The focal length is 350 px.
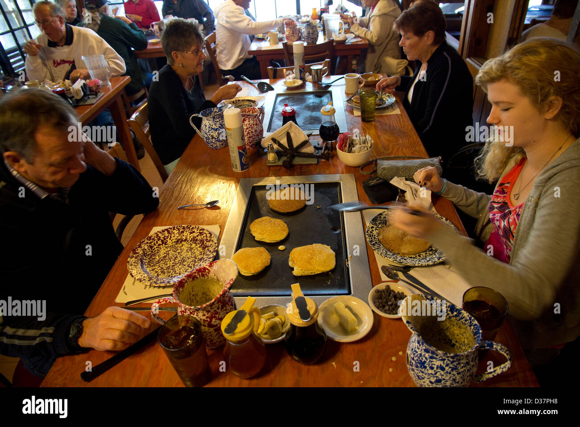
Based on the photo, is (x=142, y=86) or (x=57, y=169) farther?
(x=142, y=86)

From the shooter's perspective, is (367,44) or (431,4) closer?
(431,4)

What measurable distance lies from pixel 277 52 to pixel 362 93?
2.37 meters

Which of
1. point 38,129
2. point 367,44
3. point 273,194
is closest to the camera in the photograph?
point 38,129

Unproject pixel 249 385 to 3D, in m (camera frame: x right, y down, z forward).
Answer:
(-0.10, 0.43, 0.88)

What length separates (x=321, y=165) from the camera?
5.92 ft

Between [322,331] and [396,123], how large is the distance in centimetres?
161

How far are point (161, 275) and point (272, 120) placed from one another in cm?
137

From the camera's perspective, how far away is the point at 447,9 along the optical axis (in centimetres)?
544

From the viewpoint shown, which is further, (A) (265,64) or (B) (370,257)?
(A) (265,64)

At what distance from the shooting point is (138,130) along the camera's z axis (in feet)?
6.68

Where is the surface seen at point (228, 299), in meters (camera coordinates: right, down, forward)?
(-0.16, 0.22, 0.91)

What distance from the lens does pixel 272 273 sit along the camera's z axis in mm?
1211

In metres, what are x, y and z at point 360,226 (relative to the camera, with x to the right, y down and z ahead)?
(0.27, 0.05, 1.36)

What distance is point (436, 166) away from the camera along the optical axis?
1.51 m

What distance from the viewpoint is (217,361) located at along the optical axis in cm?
94

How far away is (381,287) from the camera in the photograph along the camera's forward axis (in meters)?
1.08

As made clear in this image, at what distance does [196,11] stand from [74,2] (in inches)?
78.1

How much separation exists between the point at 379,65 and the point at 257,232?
357 centimetres

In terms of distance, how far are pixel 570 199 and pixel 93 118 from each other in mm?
3208

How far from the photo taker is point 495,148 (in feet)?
4.58

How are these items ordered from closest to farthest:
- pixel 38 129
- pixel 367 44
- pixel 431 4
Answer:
pixel 38 129 < pixel 431 4 < pixel 367 44

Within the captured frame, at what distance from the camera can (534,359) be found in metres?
1.23
